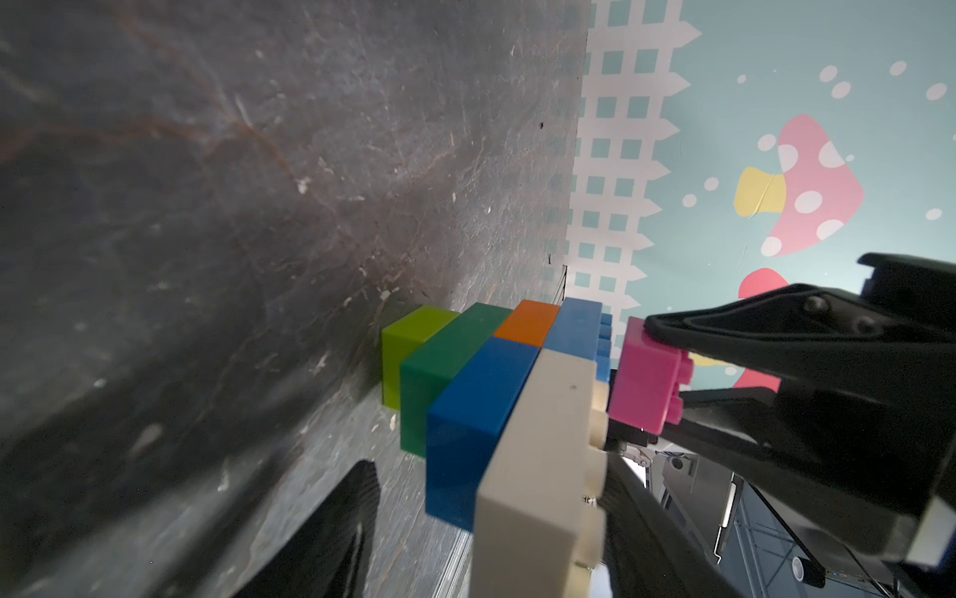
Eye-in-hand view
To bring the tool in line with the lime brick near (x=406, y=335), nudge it left.
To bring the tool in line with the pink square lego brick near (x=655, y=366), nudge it right.
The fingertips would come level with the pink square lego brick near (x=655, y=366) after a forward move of 2 in.
